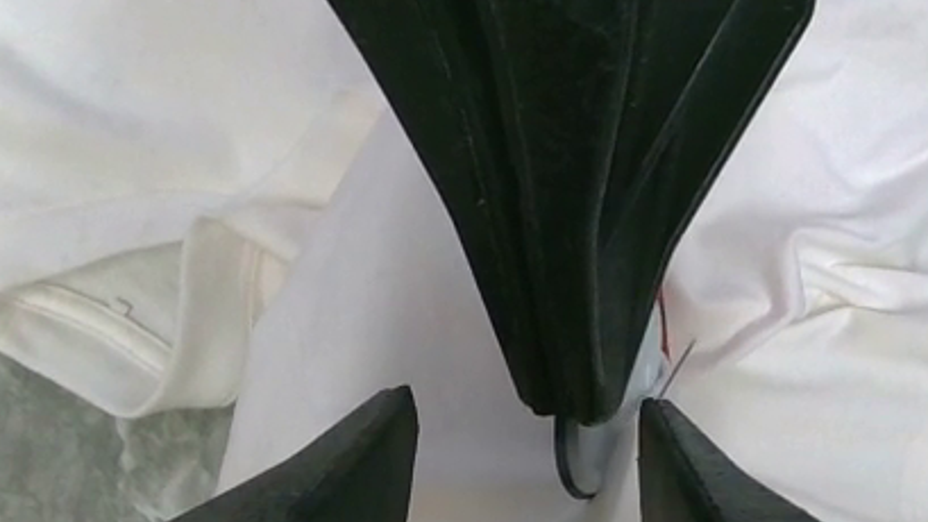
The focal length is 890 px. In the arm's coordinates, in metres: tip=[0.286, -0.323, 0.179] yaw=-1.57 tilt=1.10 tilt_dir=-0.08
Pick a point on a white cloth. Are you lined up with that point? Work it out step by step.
White cloth: pixel (116, 100)
Going straight down, the gripper lands at: (524, 417)
Offset right in the picture ~ -0.120 m
Offset up in the picture ~ 0.113 m
Picture right, in the arm's axes = (cos(yaw), sin(yaw)) = (cos(-1.57), sin(-1.57)) = (0.001, -1.000)
Picture up, in the arm's axes = (-sin(yaw), cos(yaw)) = (1.000, 0.001)
Move = offset right * picture right + offset up * picture up = -0.120 * (0.001, -1.000) + 0.113 * (1.000, 0.001) = (0.113, 0.120) m
Target = tip + move = (0.286, -0.323) + (0.113, 0.120) = (0.399, -0.203) m
Distance to move = sqrt(0.113**2 + 0.120**2) = 0.165 m
Lined up (within 0.02 m)? 0.165 >= 0.02, so no
